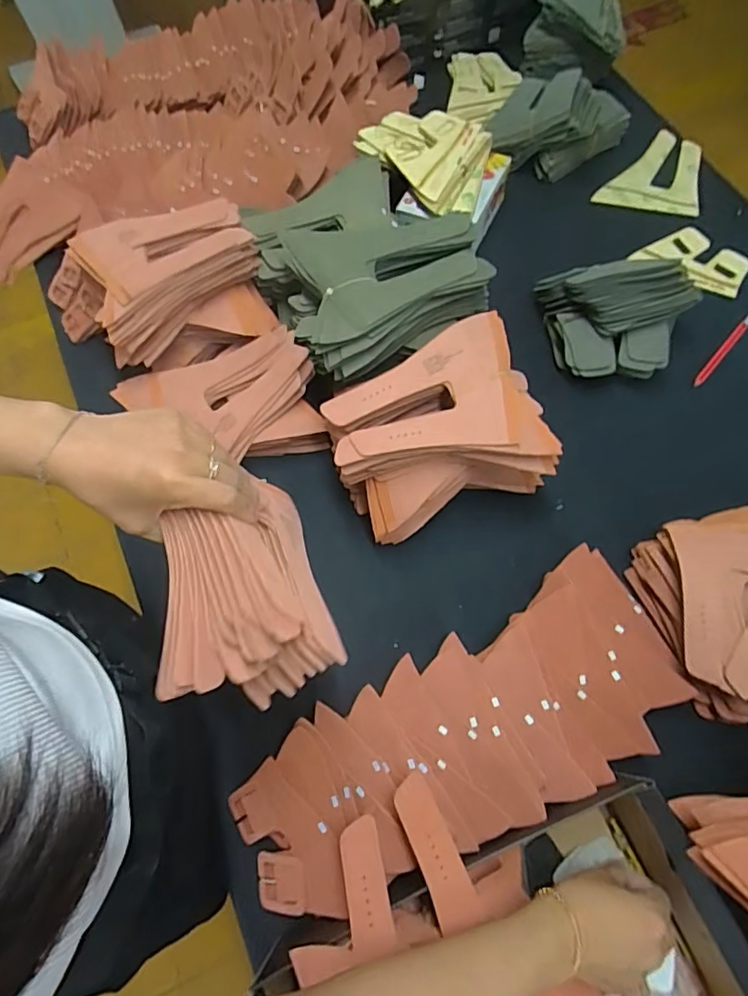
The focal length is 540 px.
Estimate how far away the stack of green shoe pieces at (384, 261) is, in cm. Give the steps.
Edge pixels: (277, 313), (470, 216)
Actual span ≈ 25.0 cm
Span in pixels = √((470 − 277)² + (313 − 216)²) = 216 px
Depth = focal length × actual span ÷ span in pixels = 540 × 25.0 ÷ 216 = 62.5 cm
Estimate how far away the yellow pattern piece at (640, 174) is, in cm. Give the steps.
Edge pixels: (590, 197), (698, 196)
Actual span ≈ 16.5 cm
Span in pixels = √((698 − 590)² + (197 − 196)²) = 108 px
Depth = focal length × actual span ÷ span in pixels = 540 × 16.5 ÷ 108 = 82.5 cm
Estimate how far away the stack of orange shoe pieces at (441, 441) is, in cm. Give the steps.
Edge pixels: (341, 482), (529, 392)
Actual span ≈ 22.2 cm
Span in pixels = √((529 − 341)² + (482 − 392)²) = 208 px
Depth = focal length × actual span ÷ span in pixels = 540 × 22.2 ÷ 208 = 57.6 cm
